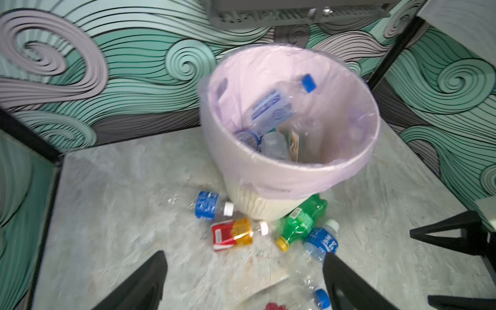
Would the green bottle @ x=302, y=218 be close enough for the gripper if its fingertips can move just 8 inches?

No

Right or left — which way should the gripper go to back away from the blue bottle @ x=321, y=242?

left

